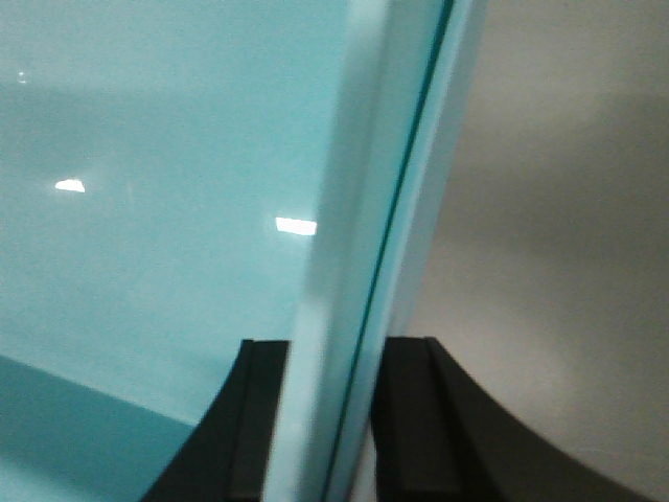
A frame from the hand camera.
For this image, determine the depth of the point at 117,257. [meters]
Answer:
Somewhere near 0.199 meters.
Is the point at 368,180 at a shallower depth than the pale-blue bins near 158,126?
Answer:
yes
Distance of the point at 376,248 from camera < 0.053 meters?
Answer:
no
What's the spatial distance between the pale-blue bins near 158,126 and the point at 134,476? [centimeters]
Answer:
Around 12.2 centimeters.
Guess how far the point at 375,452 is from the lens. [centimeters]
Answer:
Roughly 9.9 centimeters from the viewpoint.
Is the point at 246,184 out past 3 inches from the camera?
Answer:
yes
